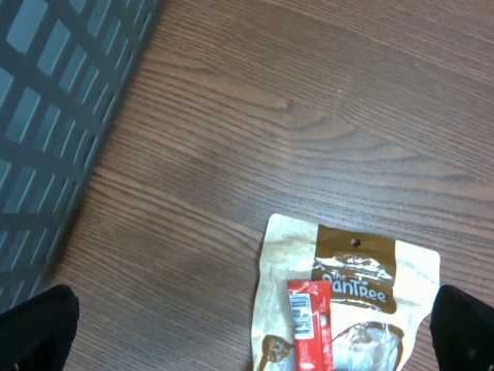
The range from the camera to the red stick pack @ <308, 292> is 0.260 meters.
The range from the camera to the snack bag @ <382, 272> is 0.277 meters.
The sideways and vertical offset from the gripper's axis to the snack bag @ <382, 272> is 0.111 meters to the right and 0.114 meters down.
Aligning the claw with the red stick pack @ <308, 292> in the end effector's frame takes 0.046 meters to the right and 0.116 meters down.
